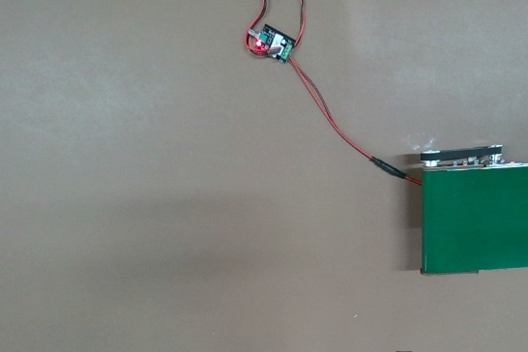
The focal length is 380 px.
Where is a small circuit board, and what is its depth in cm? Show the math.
Position in the image: (276, 42)
Opposite edges: (258, 35), (291, 52)
Apparent size = sqrt((291 - 258)^2 + (52 - 35)^2) = 37 px
Physical size: about 5.2 cm
Depth = focal length * physical size / apparent size = 380 * 5.2 / 37 = 53.4 cm
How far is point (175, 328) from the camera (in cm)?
65.5
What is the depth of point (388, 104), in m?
0.553
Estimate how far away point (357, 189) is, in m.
0.586
